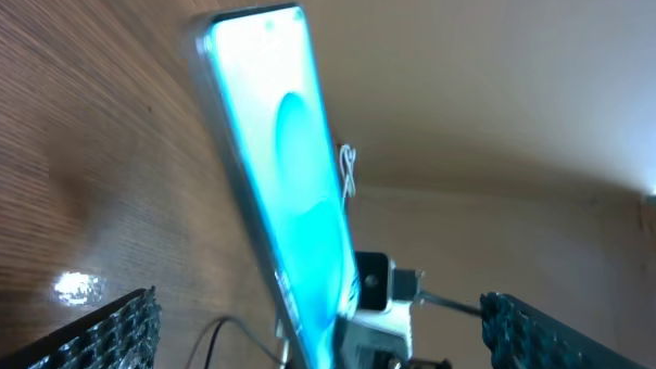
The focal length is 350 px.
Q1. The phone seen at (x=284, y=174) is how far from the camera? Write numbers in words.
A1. Twelve centimetres.

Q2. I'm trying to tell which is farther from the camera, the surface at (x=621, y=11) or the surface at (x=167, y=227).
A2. The surface at (x=621, y=11).

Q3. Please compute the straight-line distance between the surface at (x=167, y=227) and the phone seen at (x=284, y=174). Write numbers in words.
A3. Eighteen centimetres.

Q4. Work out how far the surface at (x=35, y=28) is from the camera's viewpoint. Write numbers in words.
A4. Sixteen centimetres.

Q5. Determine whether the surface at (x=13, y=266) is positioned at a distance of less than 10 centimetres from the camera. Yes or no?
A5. No.

